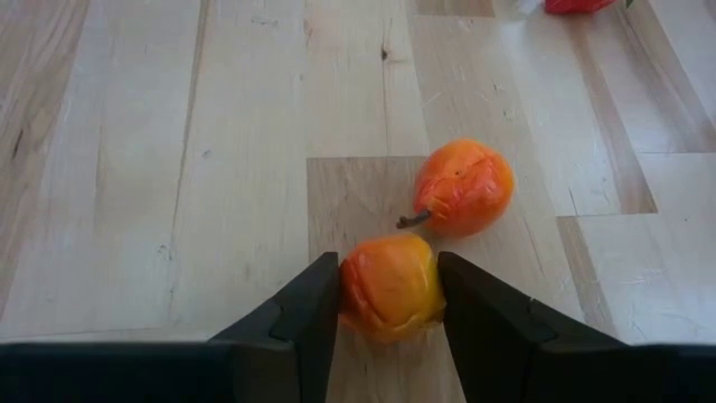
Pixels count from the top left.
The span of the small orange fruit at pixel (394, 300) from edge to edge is 25 millimeters.
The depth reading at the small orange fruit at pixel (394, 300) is 89 millimeters.
